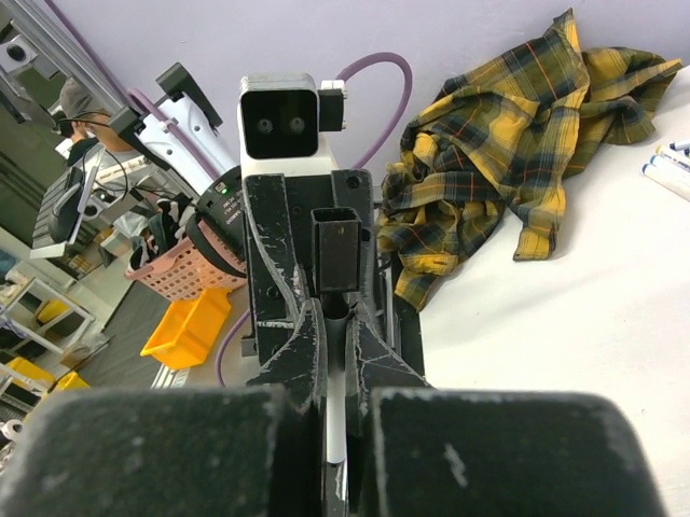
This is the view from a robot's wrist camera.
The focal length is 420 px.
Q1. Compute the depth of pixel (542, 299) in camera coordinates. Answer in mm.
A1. From the lens, pixel (542, 299) is about 469 mm away.

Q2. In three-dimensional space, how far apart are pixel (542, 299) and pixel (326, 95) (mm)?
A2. Straight-line distance, pixel (542, 299) to pixel (326, 95): 361 mm.

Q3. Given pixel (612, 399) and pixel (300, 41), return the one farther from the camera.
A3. Between pixel (300, 41) and pixel (612, 399), the one that lies farther from the camera is pixel (300, 41).

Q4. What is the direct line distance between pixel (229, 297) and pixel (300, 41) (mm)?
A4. In the real scene, pixel (229, 297) and pixel (300, 41) are separated by 548 mm, point to point.

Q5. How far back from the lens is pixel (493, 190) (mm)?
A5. The depth of pixel (493, 190) is 580 mm.

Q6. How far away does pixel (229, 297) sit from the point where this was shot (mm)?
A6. Pixel (229, 297) sits 943 mm from the camera.

